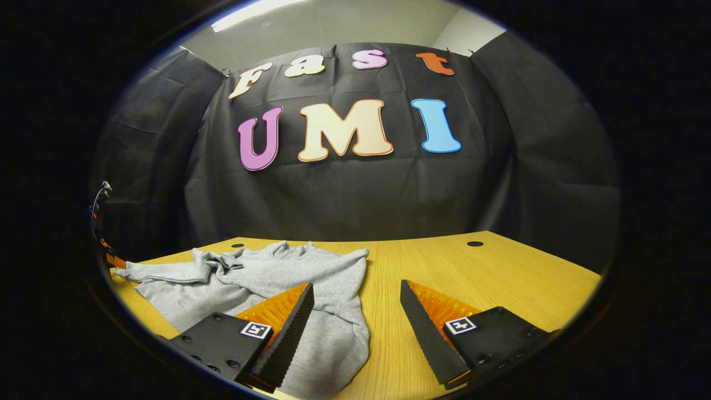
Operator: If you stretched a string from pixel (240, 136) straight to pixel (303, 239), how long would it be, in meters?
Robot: 0.635
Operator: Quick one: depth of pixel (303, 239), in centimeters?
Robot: 69.2
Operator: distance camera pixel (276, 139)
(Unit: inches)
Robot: 25.9
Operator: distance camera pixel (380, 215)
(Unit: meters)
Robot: 0.663
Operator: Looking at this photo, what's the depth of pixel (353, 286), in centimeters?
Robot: 28.6
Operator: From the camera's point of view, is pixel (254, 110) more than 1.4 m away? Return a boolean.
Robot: false
